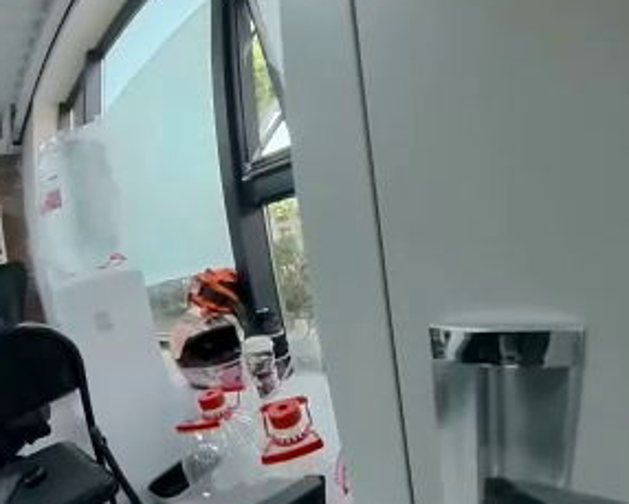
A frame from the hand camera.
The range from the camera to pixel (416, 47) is 9.0 cm.
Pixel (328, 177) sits 11.0 cm from the camera.
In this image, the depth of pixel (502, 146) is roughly 7.7 cm.
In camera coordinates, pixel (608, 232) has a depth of 6.1 cm.
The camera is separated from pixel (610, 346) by 6.0 cm.
